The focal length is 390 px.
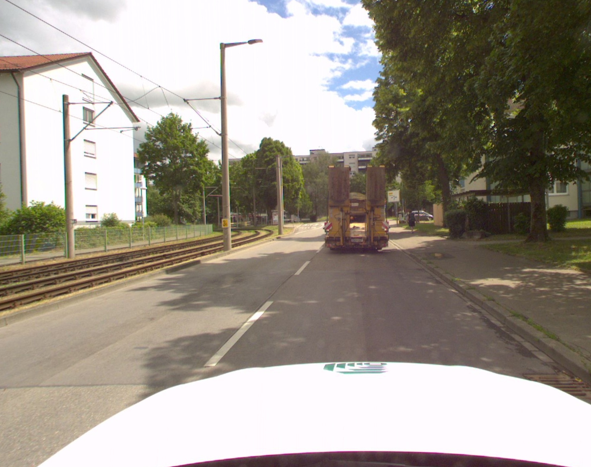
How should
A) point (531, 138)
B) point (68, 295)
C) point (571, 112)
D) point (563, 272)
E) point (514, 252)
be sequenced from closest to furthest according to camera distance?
point (571, 112) → point (563, 272) → point (68, 295) → point (514, 252) → point (531, 138)

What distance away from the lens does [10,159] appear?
2954 centimetres

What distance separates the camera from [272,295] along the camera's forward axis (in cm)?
776

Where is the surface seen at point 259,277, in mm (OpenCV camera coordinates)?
(-817, 1088, 10197)

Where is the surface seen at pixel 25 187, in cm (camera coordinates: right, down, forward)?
(-1804, -318, 2952)

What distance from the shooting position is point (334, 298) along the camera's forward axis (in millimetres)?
7315

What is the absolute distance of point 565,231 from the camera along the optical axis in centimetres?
1704

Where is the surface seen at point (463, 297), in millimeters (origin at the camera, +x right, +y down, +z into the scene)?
(3135, 1165, 6900)

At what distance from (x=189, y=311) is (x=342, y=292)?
286cm

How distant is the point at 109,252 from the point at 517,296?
2130cm

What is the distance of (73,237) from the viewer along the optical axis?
19.9 meters

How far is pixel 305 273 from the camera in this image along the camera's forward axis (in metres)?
10.4

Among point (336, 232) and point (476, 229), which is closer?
point (336, 232)

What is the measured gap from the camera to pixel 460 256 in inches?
475

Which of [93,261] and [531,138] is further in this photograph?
[93,261]

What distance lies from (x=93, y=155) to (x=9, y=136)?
7.14 meters

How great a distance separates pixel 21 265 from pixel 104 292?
10.5 m

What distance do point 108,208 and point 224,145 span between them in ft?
77.9

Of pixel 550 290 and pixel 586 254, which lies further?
pixel 586 254

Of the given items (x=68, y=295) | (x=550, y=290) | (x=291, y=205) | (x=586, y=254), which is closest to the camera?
(x=550, y=290)

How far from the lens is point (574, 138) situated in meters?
11.0

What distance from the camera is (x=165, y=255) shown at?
60.7 feet

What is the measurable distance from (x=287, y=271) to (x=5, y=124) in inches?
1096
